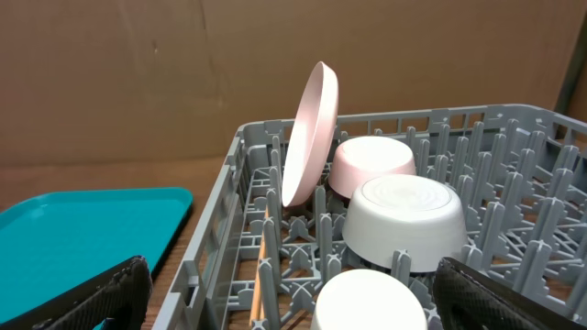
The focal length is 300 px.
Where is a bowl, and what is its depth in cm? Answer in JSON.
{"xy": [404, 214], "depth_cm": 24.8}
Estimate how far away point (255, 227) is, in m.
0.37
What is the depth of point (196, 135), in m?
0.62
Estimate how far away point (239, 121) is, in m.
0.61
